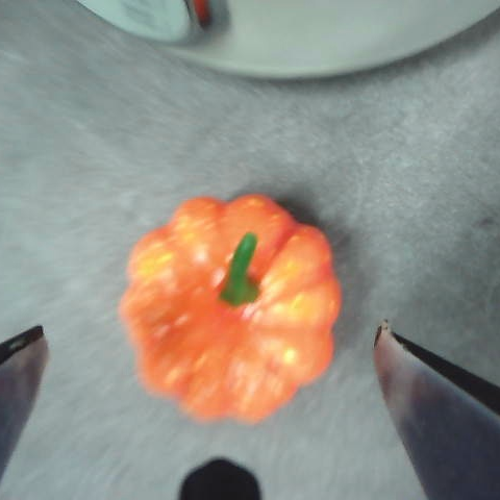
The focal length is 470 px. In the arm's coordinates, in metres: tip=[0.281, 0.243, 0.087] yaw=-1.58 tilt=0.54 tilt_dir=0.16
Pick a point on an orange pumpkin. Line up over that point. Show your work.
Orange pumpkin: pixel (230, 302)
Going straight down, the gripper lands at: (218, 336)
Offset right in the image ≈ 0.005 m
Offset up in the image ≈ 0.011 m
Image right, in the arm's axes = (cos(yaw), sin(yaw)) = (cos(-1.58), sin(-1.58)) = (-0.009, -1.000)
Image up, in the arm's axes = (-sin(yaw), cos(yaw)) = (1.000, -0.009)
Move = offset right × image right + offset up × image up = 0.005 × (-0.009, -1.000) + 0.011 × (1.000, -0.009) = (0.011, -0.005) m
Goal = tip + move = (0.281, 0.243) + (0.011, -0.005) = (0.292, 0.238) m
Length of the move = √(0.011² + (-0.005)²) = 0.012 m
Lined up before moving (within 0.02 m)? 0.012 < 0.02, so yes
